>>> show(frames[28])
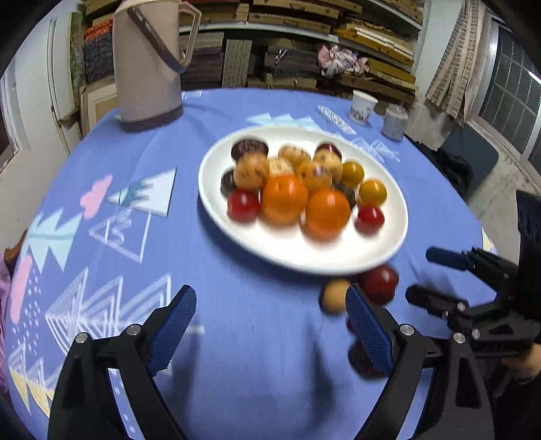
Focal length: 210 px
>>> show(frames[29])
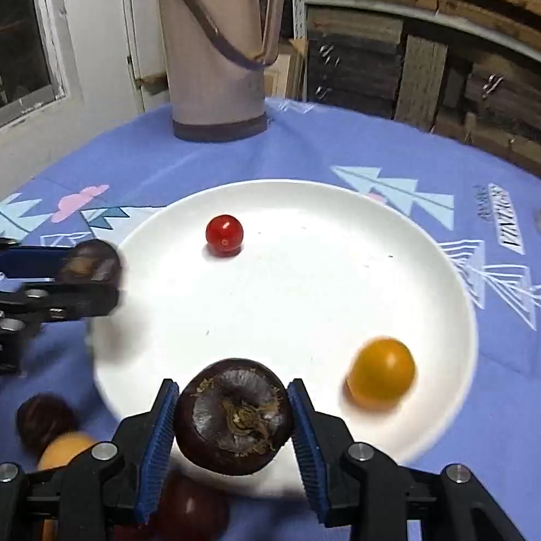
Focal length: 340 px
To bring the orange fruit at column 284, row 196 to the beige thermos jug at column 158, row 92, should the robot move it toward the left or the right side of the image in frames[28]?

left

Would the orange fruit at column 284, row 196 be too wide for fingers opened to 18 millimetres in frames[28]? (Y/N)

Y

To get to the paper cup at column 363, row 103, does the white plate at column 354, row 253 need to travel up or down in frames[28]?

up

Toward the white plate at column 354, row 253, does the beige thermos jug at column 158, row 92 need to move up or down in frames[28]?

down

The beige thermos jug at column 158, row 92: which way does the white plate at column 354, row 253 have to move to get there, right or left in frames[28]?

left

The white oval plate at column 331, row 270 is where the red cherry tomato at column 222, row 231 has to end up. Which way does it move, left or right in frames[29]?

right

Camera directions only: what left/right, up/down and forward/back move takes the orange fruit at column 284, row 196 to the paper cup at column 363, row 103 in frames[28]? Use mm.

234 millimetres right / 309 millimetres up / 251 millimetres forward

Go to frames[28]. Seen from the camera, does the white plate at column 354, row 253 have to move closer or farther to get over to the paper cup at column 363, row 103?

farther

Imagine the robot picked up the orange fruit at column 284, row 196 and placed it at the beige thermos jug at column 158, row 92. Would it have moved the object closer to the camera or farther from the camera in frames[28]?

farther

